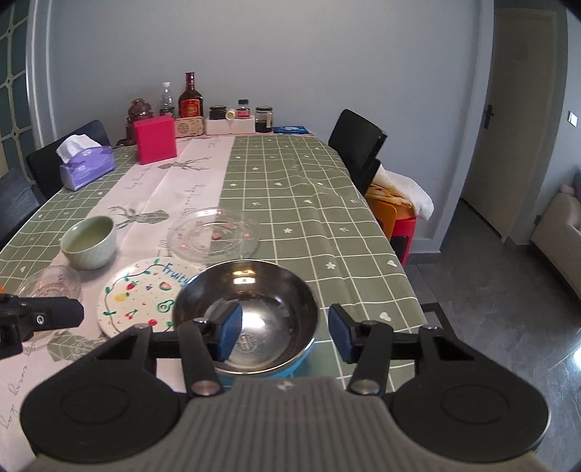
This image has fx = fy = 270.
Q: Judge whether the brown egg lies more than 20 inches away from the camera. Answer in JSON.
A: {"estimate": null}
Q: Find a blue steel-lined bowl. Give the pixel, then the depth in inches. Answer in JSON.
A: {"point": [251, 316], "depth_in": 10.3}
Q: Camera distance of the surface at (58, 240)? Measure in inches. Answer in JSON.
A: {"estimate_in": 15.7}
